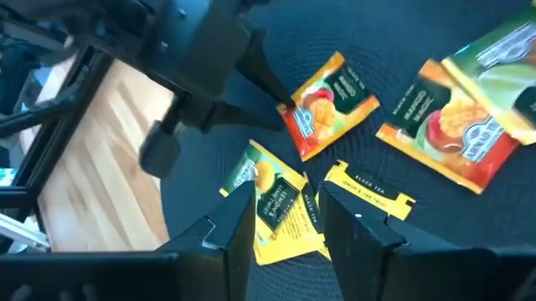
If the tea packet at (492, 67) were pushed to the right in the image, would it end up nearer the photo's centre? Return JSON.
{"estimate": "no"}

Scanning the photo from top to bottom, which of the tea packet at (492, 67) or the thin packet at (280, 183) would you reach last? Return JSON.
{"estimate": "the thin packet"}

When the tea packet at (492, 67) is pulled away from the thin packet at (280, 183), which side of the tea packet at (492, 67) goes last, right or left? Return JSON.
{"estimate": "left"}

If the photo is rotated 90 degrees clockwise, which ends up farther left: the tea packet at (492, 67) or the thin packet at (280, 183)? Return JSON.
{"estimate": "the thin packet"}

